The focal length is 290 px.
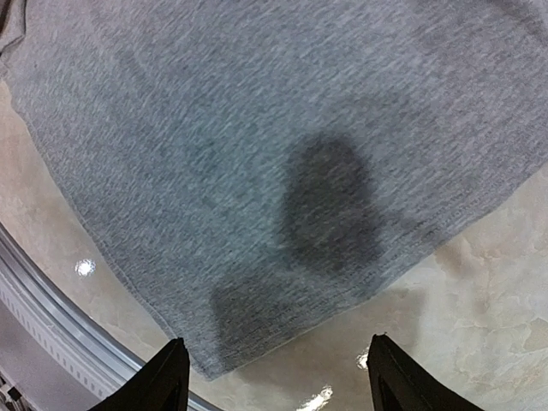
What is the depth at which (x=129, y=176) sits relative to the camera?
0.506 ft

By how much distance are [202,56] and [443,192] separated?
133mm

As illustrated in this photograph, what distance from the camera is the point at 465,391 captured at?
14.7 cm

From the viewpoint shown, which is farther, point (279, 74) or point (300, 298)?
point (300, 298)

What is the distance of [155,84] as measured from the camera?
137mm

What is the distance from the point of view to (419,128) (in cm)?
11.8

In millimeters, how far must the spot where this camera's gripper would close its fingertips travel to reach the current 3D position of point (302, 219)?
66

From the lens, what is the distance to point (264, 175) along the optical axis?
0.138m

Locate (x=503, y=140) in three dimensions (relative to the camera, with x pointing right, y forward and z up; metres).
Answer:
(0.110, 0.108, 0.031)

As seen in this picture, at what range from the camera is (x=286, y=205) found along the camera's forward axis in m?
0.139

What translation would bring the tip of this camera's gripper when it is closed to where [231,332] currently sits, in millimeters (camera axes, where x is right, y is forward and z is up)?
(-28, 75, -27)

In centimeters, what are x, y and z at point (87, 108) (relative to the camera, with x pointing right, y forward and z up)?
(-11.7, 15.0, 6.0)

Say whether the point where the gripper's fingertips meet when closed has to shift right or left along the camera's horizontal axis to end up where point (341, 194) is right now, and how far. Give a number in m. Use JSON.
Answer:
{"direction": "right", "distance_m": 0.029}

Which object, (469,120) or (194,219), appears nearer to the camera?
(469,120)

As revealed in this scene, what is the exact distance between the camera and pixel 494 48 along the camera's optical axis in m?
0.098

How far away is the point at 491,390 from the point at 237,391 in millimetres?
191

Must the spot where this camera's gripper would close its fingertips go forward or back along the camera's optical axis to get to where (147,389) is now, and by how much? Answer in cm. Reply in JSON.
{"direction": "back", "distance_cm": 3.2}

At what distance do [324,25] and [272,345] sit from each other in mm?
176

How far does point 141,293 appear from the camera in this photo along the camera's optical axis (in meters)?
0.177

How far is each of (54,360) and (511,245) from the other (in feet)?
1.473

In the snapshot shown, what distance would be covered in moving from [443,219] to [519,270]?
0.063 meters

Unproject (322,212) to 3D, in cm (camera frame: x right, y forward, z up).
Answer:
(2.2, 13.6, -0.4)

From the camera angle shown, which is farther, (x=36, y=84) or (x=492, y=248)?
(x=36, y=84)

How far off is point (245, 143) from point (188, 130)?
0.101 ft

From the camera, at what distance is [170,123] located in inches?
5.55
